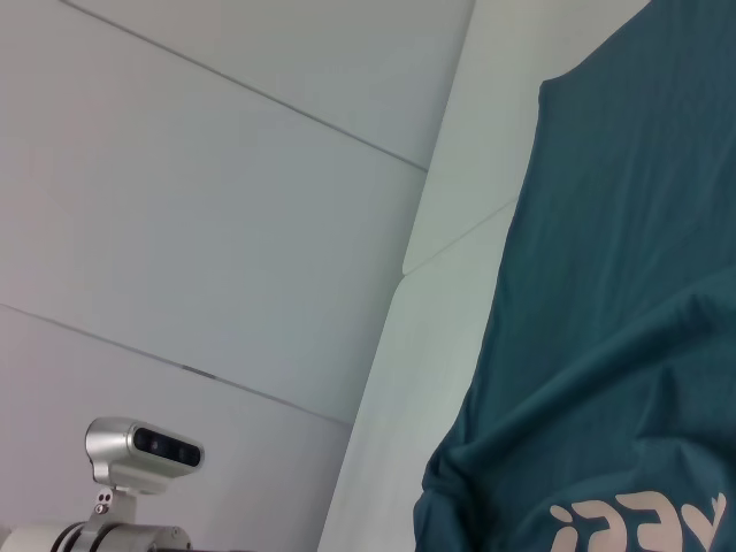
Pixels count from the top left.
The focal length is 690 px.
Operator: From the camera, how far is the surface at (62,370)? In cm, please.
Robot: 85.5
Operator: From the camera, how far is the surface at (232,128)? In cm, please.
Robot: 98.3
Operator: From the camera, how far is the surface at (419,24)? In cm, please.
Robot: 111.5
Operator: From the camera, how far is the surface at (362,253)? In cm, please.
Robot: 101.2
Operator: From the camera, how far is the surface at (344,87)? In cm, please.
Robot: 105.1
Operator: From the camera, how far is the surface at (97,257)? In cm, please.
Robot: 89.2
